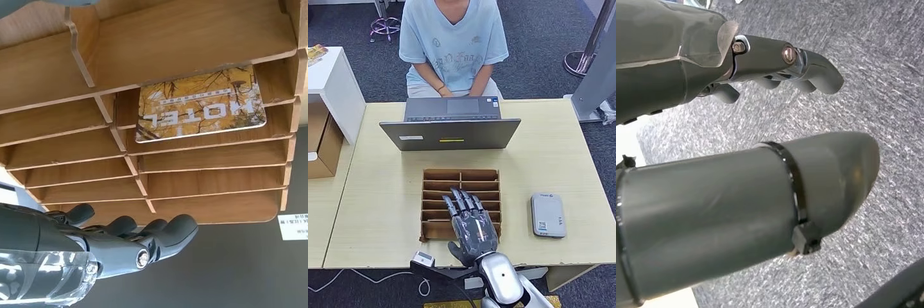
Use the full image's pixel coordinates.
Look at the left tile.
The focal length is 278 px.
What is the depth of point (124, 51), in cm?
14.8
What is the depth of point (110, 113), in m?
0.163
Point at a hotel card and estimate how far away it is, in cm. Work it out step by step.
Position in the image: (203, 103)
Opposite edges: (138, 112), (260, 95)
Size in the image = √((260 − 138)² + (112 − 95)²) = 123 px
Actual size ≈ 5.2 cm
Distance = focal length × actual size / size in the image = 278 × 5.2 / 123 = 11.8 cm
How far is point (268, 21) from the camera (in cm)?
12.4
